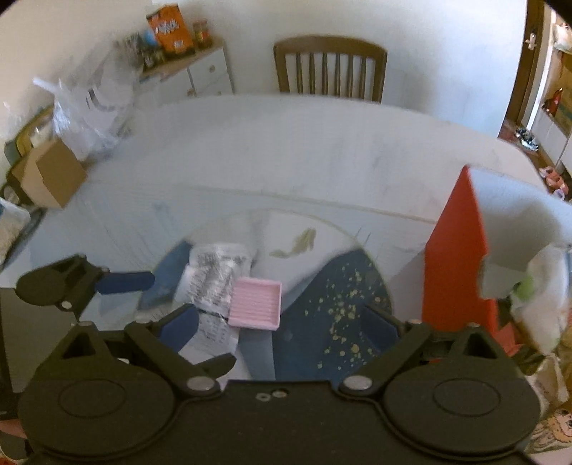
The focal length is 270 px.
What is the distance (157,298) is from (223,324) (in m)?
0.079

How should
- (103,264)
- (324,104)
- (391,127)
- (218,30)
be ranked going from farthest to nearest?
1. (218,30)
2. (324,104)
3. (391,127)
4. (103,264)

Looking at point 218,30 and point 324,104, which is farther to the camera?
point 218,30

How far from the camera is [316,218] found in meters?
0.288

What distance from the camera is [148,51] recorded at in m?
0.797

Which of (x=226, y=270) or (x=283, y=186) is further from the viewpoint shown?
(x=283, y=186)

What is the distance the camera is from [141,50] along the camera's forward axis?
2.597ft

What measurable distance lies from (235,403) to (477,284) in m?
0.141

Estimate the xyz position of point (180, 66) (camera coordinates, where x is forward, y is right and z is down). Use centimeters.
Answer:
(76.3, -37.1, -65.1)

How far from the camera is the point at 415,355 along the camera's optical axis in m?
0.068

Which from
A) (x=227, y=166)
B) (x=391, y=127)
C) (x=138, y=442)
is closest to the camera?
(x=138, y=442)

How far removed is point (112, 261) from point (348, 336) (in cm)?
28.0

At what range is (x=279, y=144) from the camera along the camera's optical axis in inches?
14.97

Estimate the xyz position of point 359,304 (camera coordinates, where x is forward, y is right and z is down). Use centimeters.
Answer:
(22.4, 6.8, 5.3)

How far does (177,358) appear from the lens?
65 mm

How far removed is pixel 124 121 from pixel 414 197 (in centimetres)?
56.5

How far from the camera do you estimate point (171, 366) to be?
0.061 meters

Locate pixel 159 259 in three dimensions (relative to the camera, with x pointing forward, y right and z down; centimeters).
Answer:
(27.6, -13.6, 1.7)

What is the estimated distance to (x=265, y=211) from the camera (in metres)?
0.300

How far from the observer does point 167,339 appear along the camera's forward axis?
0.300 feet

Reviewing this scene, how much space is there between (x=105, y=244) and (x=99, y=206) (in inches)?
3.83

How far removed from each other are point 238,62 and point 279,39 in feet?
0.751

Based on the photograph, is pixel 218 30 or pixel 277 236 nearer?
pixel 277 236
